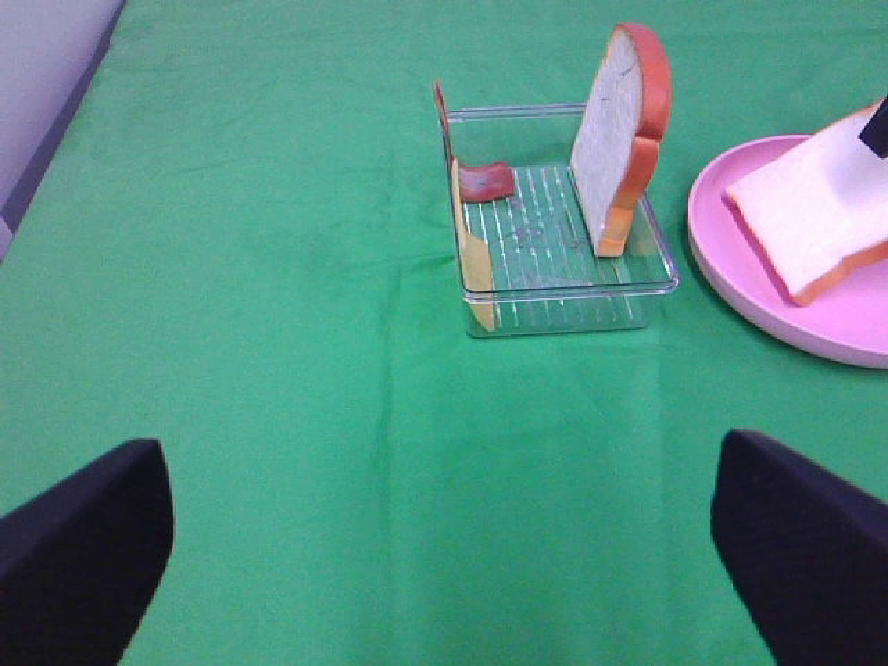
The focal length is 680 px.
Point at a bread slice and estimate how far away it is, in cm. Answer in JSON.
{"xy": [615, 153], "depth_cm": 44.4}
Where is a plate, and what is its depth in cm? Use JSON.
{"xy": [842, 326], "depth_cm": 44.1}
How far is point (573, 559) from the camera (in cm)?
35.4
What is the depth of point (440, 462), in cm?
38.8
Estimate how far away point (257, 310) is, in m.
0.46
